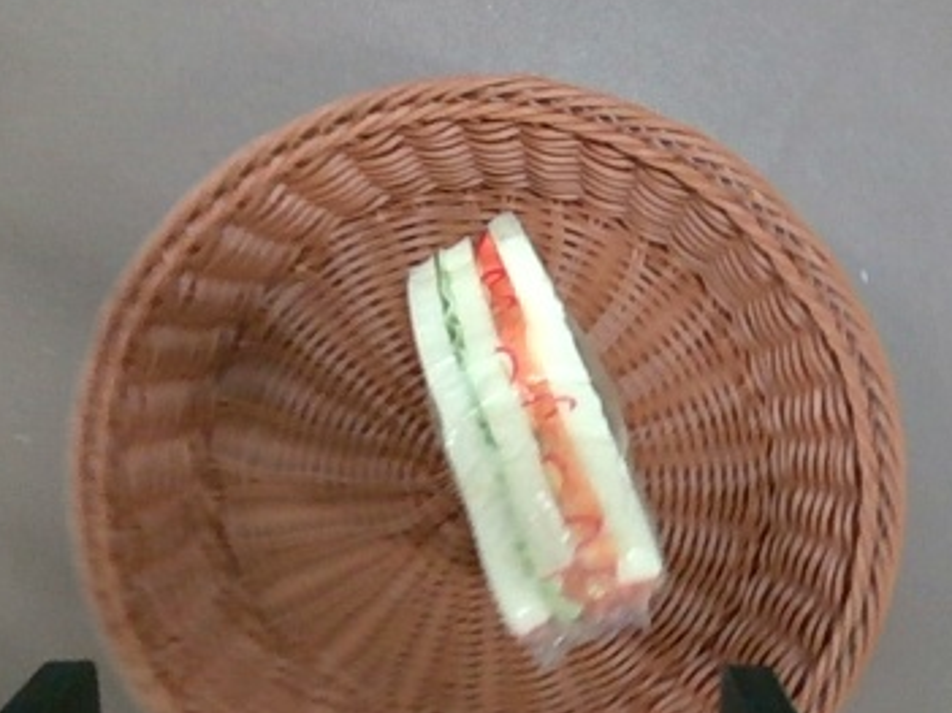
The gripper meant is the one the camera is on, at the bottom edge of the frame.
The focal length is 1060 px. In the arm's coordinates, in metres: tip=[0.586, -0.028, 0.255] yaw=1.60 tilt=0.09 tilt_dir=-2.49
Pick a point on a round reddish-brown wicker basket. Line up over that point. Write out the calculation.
Round reddish-brown wicker basket: at (221, 494)
Spot straight below the gripper: (477, 471)
Gap right in the picture ≈ -0.108 m
Gap up in the picture ≈ -0.029 m
Picture right, in the arm's axes = (cos(yaw), sin(yaw)) = (cos(1.60), sin(1.60)) = (-0.029, 1.000)
Picture up, in the arm's axes = (-sin(yaw), cos(yaw)) = (-1.000, -0.029)
Move = gap right × picture right + gap up × picture up = -0.108 × (-0.029, 1.000) + (-0.029) × (-1.000, -0.029) = (0.032, -0.107) m
Target = tip + move = (0.586, -0.028) + (0.032, -0.107) = (0.618, -0.135) m
Distance to move = √(0.032² + (-0.107)²) = 0.112 m
Lined up to begin with (within 0.02 m)? 0.112 ≥ 0.02, so no
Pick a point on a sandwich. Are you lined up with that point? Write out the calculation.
Sandwich: at (527, 443)
Spot straight below the gripper: (477, 471)
Gap right in the picture ≈ 0.014 m
Gap up in the picture ≈ 0.009 m
Picture right, in the arm's axes = (cos(yaw), sin(yaw)) = (cos(1.60), sin(1.60)) = (-0.029, 1.000)
Picture up, in the arm's axes = (-sin(yaw), cos(yaw)) = (-1.000, -0.029)
Move = gap right × picture right + gap up × picture up = 0.014 × (-0.029, 1.000) + 0.009 × (-1.000, -0.029) = (-0.009, 0.014) m
Target = tip + move = (0.586, -0.028) + (-0.009, 0.014) = (0.577, -0.014) m
Distance to move = √((-0.009)² + 0.014²) = 0.017 m
Lined up (within 0.02 m)? 0.017 < 0.02, so yes
